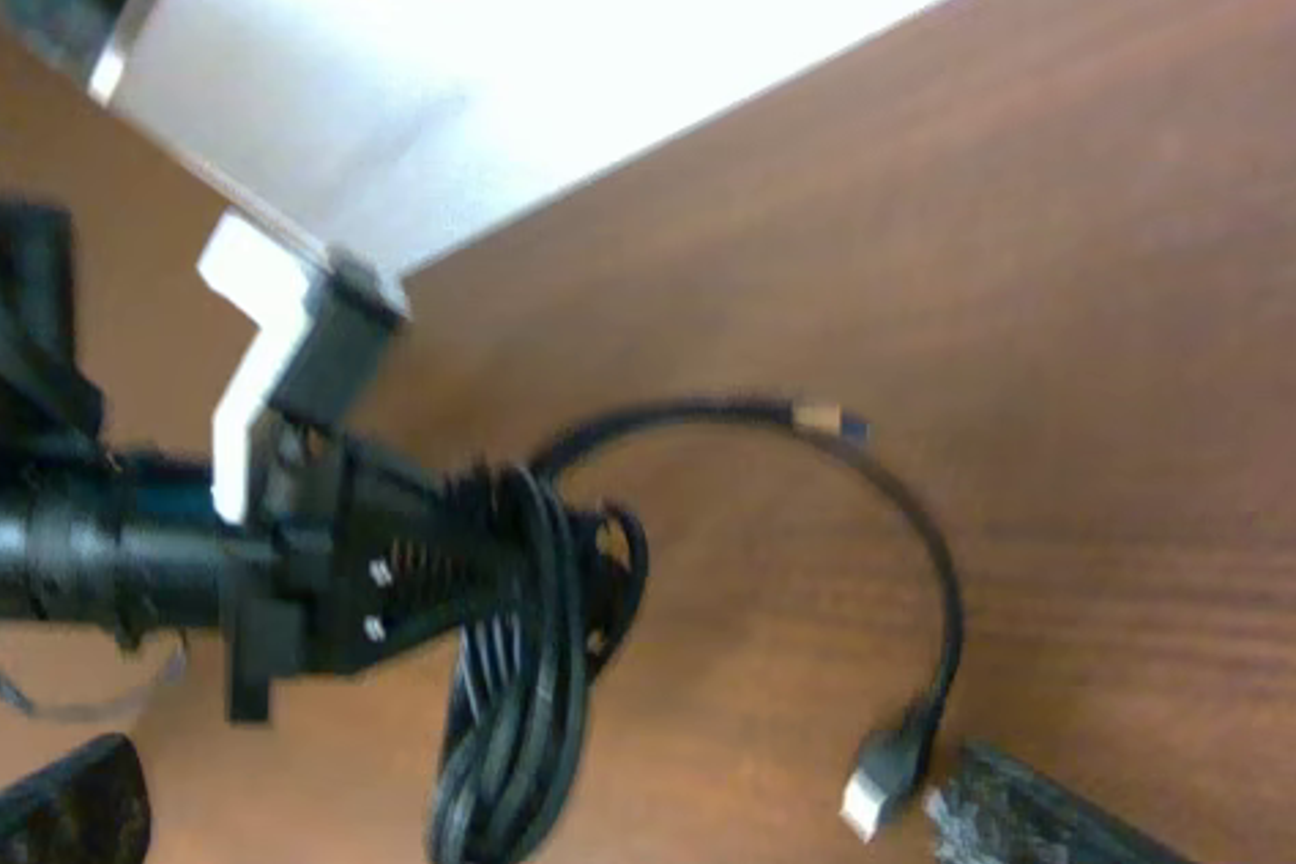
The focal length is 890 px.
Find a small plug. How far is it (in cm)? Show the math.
Pixel: (889, 775)
Edges: (857, 833), (923, 701)
Apparent size = sqrt((923 - 857)**2 + (833 - 701)**2) = 148 px
Actual size ~ 5.2 cm
Distance from the camera = focal length * actual size / apparent size = 890 * 5.2 / 148 = 31.3 cm
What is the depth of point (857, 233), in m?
0.474
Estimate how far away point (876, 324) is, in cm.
42.8
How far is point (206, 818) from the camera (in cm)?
70.3
